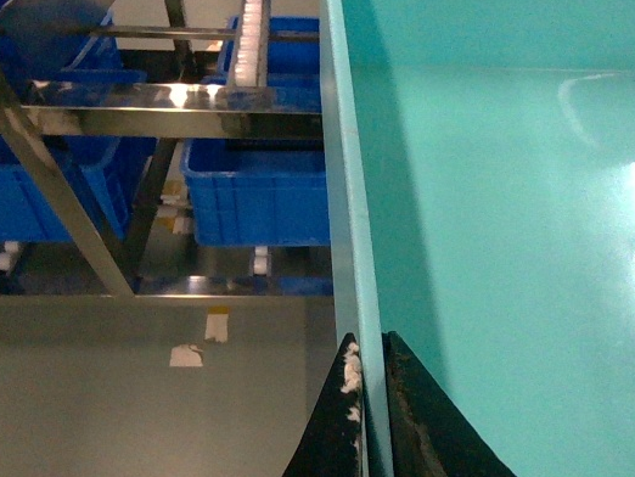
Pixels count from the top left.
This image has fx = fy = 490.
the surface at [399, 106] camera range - 0.24 m.
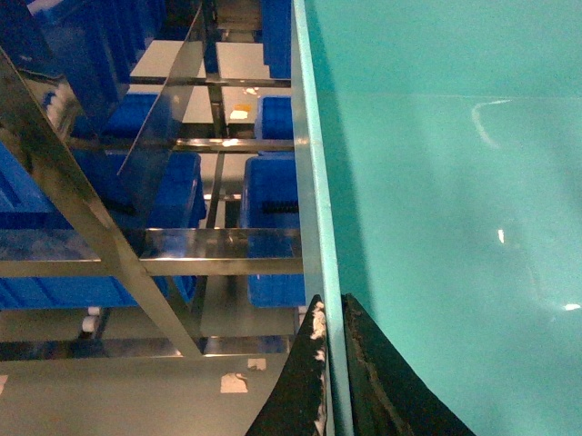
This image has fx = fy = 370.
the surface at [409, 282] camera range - 0.20 m.
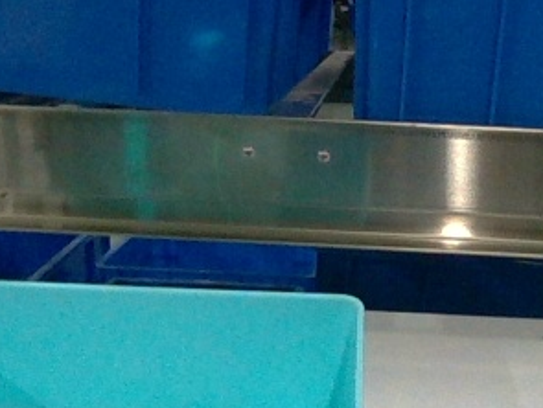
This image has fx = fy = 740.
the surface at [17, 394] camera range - 0.51 m.
